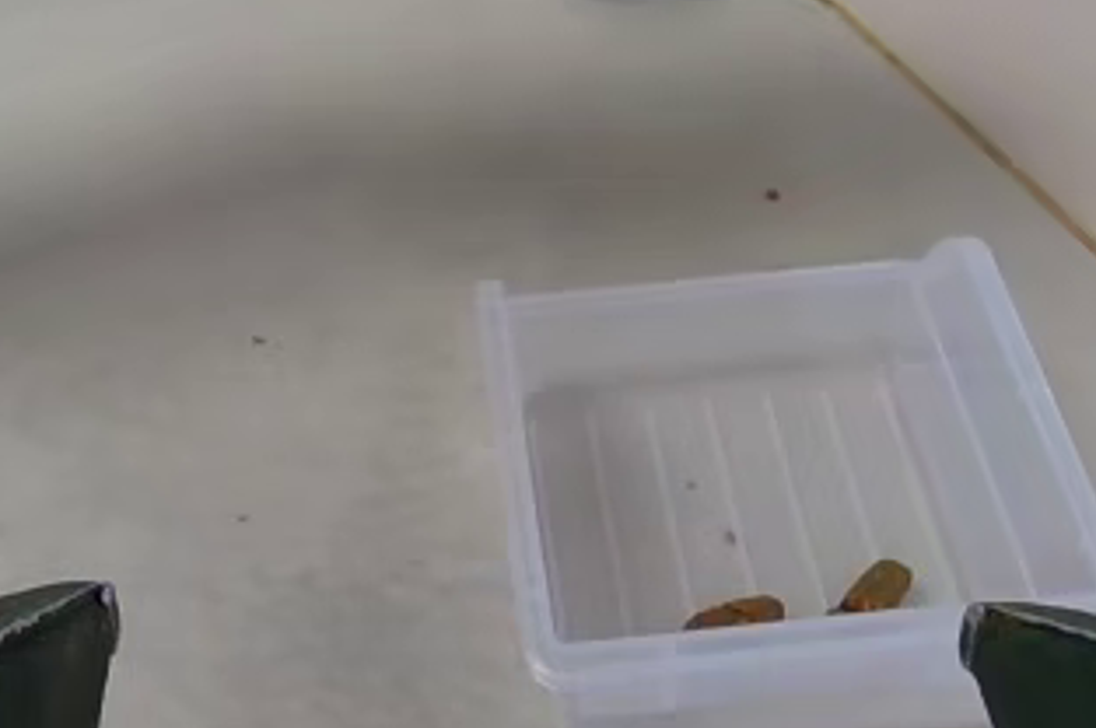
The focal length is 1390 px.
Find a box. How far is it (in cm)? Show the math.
Position in the image: (726, 435)
Edges: (511, 527), (1083, 472)
Size in pixels = √((1083 - 511)² + (527 - 472)²) = 575 px
Physical size ≈ 10.8 cm
Depth = focal length · physical size / size in pixels = 1390 · 10.8 / 575 = 26.1 cm
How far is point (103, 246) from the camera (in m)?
0.324
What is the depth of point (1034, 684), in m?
0.094
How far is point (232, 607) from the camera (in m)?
0.265
